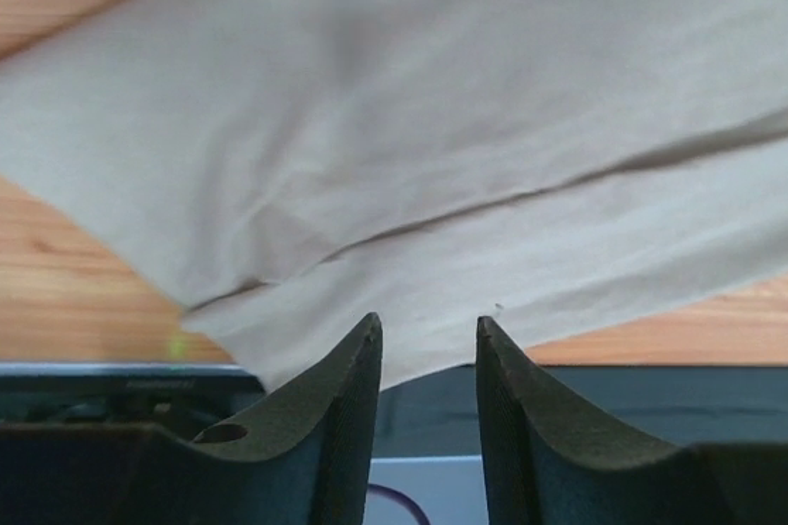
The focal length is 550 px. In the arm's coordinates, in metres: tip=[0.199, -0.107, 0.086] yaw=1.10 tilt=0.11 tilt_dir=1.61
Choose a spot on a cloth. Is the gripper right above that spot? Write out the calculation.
Cloth: pixel (465, 122)
Where the gripper would land: (409, 154)
Offset right in the picture: about 0.020 m
Offset up in the picture: about 0.014 m
Picture right, in the arm's axes = (cos(yaw), sin(yaw)) = (cos(1.10), sin(1.10)) = (0.454, 0.891)
Picture up, in the arm's axes = (-sin(yaw), cos(yaw)) = (-0.891, 0.454)
Move = offset right * picture right + offset up * picture up = 0.020 * (0.454, 0.891) + 0.014 * (-0.891, 0.454) = (-0.003, 0.024) m
Goal = tip + move = (0.199, -0.107) + (-0.003, 0.024) = (0.196, -0.083) m
Distance to move = sqrt((-0.003)^2 + 0.024^2) = 0.024 m
Lined up (within 0.02 m)? 0.024 >= 0.02, so no
